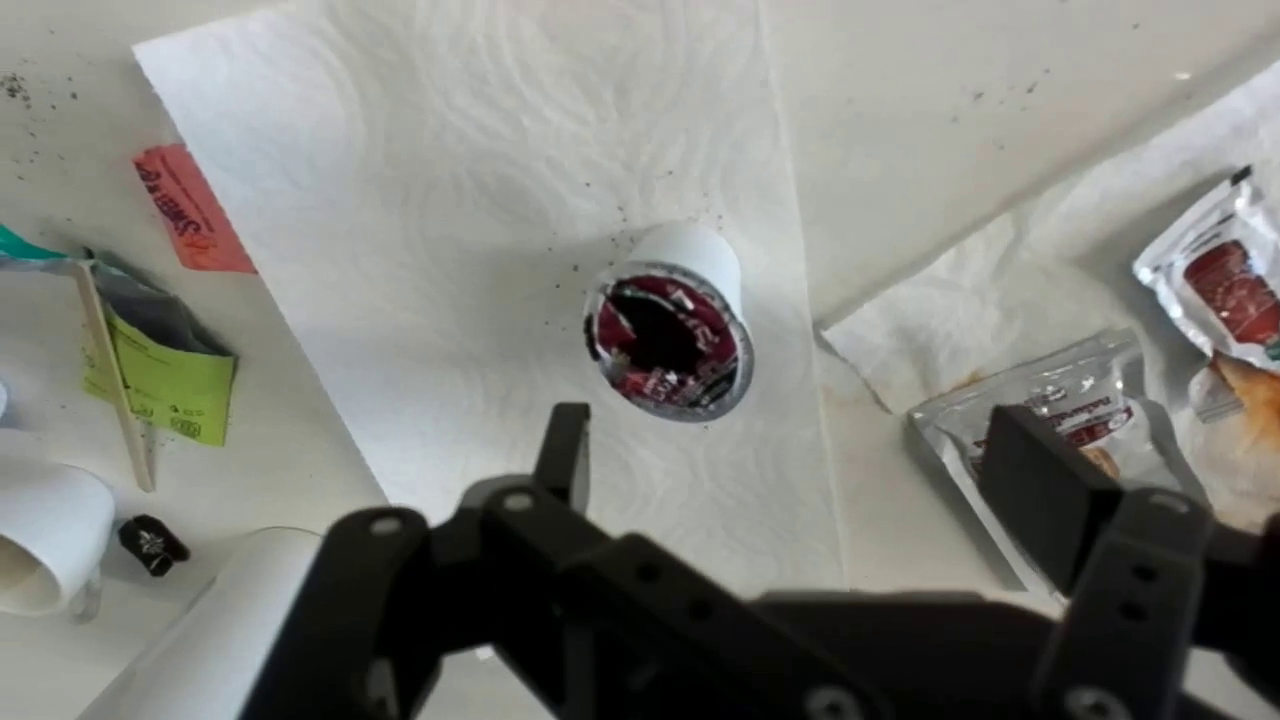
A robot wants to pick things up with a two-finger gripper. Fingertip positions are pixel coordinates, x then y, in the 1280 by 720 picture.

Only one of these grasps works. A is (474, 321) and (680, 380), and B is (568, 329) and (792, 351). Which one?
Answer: B

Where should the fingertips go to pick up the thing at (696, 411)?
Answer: [[567, 271], [792, 326]]

